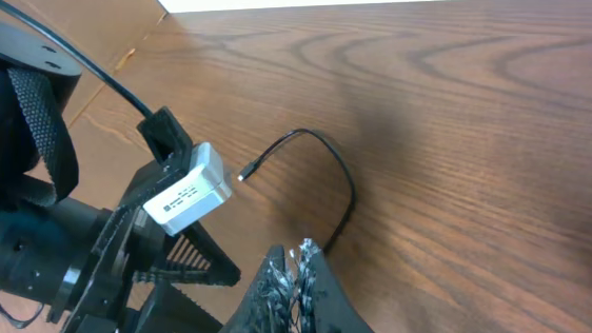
The spot at (10,75) closer than the spot at (527,309)?
yes
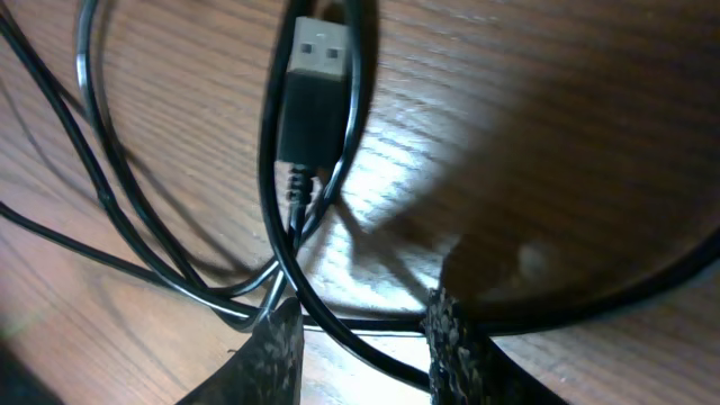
The spot at (63,338) closer than the spot at (566,362)?
no
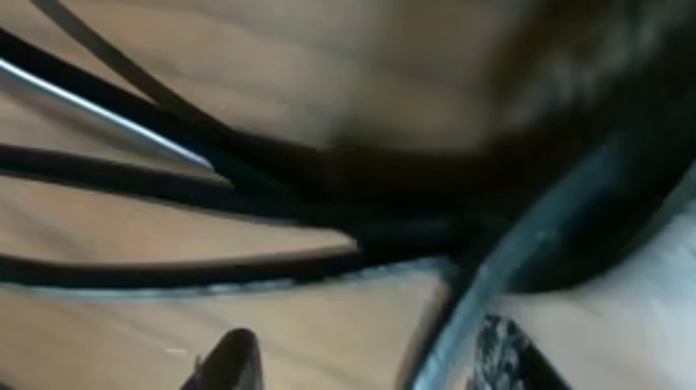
The spot at (228,240) closer than the spot at (21,228)?
yes
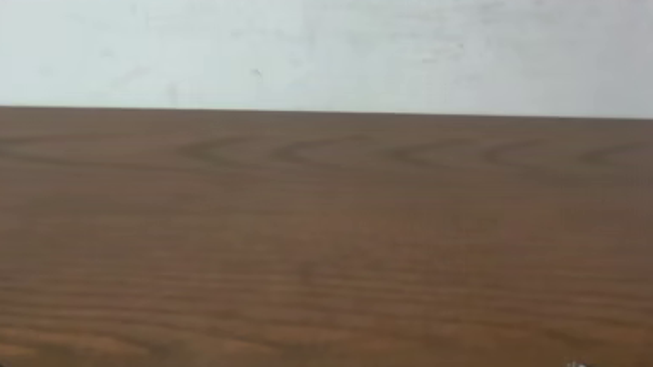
The spot at (216,41) closer than the spot at (395,304)?
no
